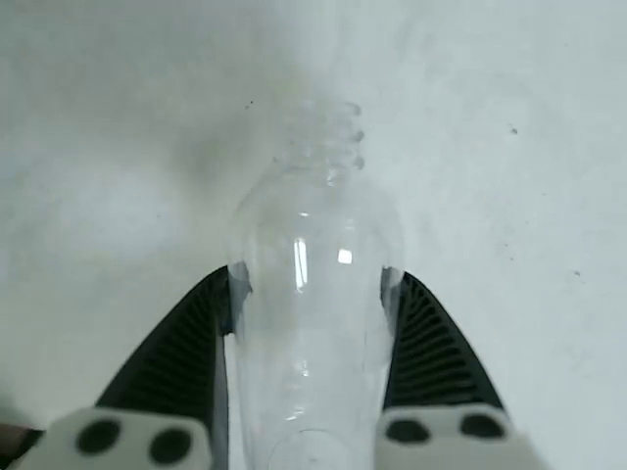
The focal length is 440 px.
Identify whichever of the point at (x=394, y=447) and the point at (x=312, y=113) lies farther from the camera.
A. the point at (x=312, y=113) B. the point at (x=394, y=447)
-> A. the point at (x=312, y=113)
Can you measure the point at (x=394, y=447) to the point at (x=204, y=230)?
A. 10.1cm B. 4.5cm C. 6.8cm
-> A. 10.1cm
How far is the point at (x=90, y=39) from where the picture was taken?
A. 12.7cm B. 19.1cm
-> A. 12.7cm
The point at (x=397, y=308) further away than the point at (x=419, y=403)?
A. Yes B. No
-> A. Yes
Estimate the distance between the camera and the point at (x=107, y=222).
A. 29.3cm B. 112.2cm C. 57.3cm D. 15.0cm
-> D. 15.0cm
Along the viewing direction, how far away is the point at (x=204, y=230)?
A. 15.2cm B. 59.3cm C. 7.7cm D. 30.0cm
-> A. 15.2cm
